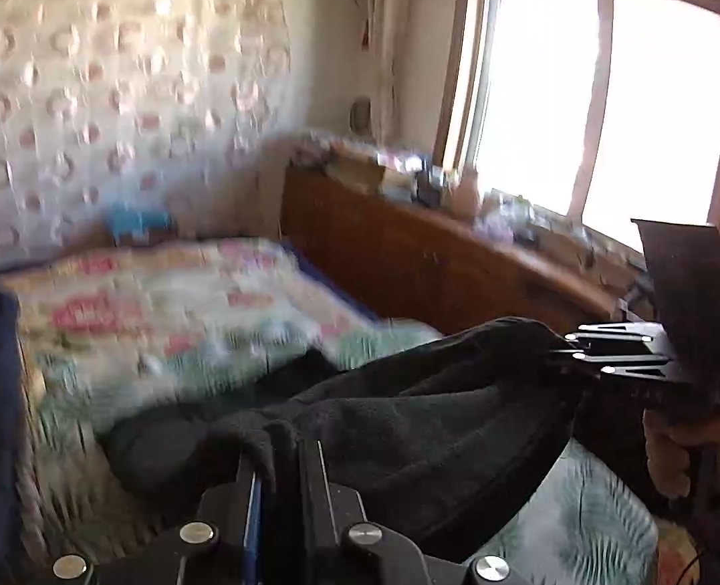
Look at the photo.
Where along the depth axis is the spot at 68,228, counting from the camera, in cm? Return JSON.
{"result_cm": 156}

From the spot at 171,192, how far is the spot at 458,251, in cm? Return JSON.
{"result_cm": 134}

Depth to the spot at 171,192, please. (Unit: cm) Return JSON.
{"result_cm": 183}

